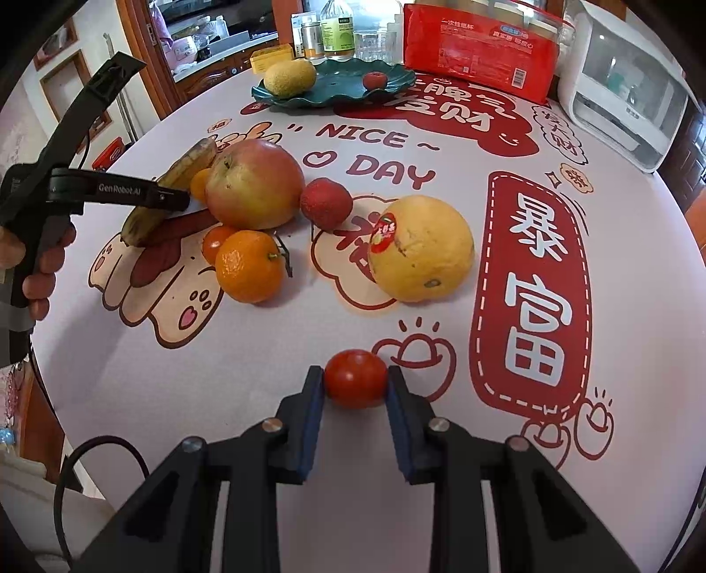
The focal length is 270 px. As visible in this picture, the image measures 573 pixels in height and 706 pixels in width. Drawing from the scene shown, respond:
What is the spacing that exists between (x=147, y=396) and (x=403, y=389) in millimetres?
160

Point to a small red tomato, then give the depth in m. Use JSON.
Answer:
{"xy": [356, 377], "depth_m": 0.106}

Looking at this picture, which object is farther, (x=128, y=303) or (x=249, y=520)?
(x=128, y=303)

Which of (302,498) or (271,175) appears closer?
(302,498)

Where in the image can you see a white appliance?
[626,83]

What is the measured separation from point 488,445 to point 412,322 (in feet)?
0.274

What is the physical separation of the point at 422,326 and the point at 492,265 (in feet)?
0.219

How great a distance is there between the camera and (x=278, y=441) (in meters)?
0.074

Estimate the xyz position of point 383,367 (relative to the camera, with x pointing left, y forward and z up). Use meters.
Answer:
(-0.013, 0.114, -0.028)

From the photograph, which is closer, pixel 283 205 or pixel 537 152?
pixel 283 205

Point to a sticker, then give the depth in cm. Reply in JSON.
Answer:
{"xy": [384, 233], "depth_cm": 11.9}

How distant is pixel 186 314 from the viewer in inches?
6.10

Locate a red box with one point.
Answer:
[477, 48]

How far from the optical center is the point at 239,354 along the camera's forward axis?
0.142 m

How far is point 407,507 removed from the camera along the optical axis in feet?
0.334

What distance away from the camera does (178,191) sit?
184mm

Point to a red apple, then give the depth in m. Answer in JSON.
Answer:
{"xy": [253, 183], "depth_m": 0.135}

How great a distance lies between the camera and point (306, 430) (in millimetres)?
82

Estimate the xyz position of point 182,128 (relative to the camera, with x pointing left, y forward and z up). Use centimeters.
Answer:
(28.9, 31.4, 29.5)

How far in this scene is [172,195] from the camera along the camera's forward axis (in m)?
0.176

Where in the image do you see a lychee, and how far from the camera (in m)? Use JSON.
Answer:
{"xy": [325, 204], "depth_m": 0.153}

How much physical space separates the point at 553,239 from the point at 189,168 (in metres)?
0.319

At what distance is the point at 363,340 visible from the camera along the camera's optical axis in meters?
0.142
